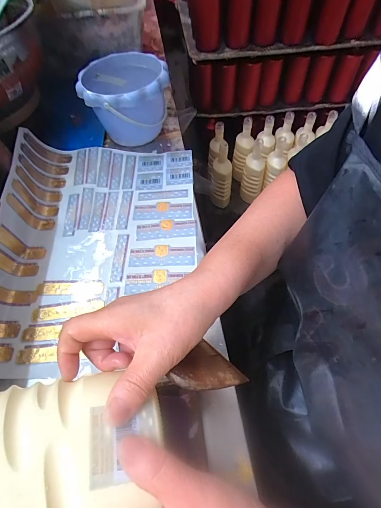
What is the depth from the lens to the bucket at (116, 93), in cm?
55.4
